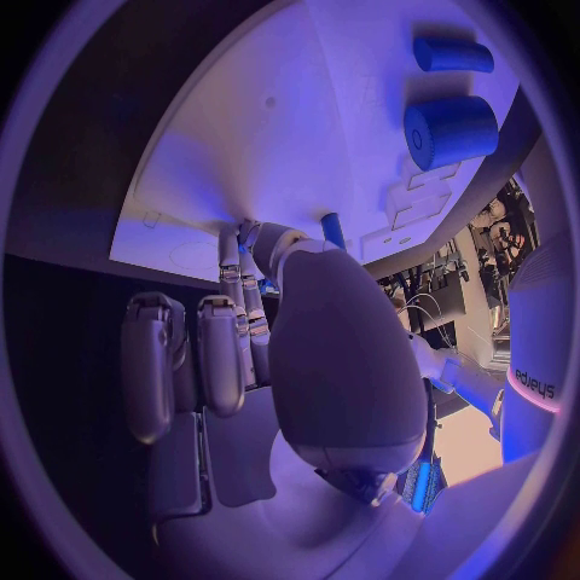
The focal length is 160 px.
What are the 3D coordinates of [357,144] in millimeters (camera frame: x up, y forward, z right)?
(74, 82, 46)

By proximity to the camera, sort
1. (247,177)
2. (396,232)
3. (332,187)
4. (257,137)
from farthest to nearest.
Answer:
(396,232)
(332,187)
(247,177)
(257,137)

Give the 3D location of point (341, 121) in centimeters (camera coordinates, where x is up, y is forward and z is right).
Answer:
(7.4, 6.8, 3.1)

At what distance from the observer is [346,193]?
12.5 cm

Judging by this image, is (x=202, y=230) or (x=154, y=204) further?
(x=202, y=230)

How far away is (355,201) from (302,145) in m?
0.081

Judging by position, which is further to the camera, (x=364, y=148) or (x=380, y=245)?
(x=380, y=245)

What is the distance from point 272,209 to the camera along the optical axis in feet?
0.411

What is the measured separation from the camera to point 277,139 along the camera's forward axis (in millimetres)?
73

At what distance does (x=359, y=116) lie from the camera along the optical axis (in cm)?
6.5

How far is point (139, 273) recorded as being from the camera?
186 mm

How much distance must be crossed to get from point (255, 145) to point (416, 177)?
123 mm

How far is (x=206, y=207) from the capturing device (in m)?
0.105

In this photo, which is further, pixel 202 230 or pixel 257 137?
pixel 202 230

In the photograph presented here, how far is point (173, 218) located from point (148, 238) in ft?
0.130

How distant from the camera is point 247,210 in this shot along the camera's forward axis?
12.1cm

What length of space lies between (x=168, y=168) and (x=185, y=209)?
34mm

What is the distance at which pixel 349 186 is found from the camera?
0.118 metres

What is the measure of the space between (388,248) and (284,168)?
25.1 cm

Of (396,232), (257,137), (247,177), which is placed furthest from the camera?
(396,232)

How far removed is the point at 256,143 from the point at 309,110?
0.031 metres

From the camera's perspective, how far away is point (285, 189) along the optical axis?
0.353 ft

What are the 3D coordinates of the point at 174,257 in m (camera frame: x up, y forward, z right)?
(0.029, 0.161, -0.129)
